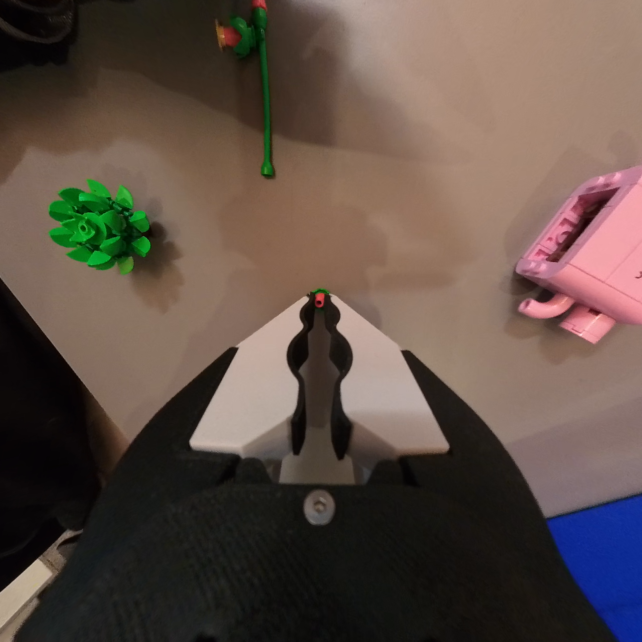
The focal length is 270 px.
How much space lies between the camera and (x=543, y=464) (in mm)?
173

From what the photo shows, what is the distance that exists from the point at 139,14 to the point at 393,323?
0.209m

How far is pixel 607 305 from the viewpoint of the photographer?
0.369ft

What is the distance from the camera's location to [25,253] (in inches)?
7.39

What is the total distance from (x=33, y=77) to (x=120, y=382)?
7.64 inches

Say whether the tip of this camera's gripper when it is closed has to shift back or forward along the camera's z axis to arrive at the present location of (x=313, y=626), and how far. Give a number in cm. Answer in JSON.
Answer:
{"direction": "back", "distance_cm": 11.5}

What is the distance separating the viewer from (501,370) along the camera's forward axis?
16.0 cm

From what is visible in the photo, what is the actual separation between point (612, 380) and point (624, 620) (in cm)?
11.3

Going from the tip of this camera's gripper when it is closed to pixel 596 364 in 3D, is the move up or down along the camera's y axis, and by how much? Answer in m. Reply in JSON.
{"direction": "down", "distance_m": 0.039}

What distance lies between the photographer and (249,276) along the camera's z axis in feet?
0.551

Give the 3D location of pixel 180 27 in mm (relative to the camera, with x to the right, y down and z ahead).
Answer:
(-71, -147, 135)

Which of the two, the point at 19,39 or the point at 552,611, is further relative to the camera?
the point at 19,39

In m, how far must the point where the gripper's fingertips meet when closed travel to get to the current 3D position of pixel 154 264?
0.113

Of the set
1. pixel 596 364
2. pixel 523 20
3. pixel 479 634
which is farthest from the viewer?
pixel 596 364

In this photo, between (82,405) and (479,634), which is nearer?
(479,634)

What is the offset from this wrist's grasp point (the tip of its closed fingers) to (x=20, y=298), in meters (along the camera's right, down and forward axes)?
(-0.222, -0.002, 0.047)

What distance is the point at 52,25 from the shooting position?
0.126m

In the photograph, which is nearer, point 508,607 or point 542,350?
point 508,607

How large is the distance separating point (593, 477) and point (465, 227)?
178 mm

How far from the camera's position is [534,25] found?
0.378ft

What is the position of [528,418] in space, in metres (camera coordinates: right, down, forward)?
(0.127, 0.060, 0.166)

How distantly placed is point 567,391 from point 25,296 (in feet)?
1.208

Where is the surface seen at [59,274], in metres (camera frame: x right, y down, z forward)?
(-0.183, -0.033, 0.189)

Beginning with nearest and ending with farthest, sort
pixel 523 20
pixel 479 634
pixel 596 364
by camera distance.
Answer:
pixel 479 634
pixel 523 20
pixel 596 364

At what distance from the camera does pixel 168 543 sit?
4.5 cm

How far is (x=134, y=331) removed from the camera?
192 millimetres
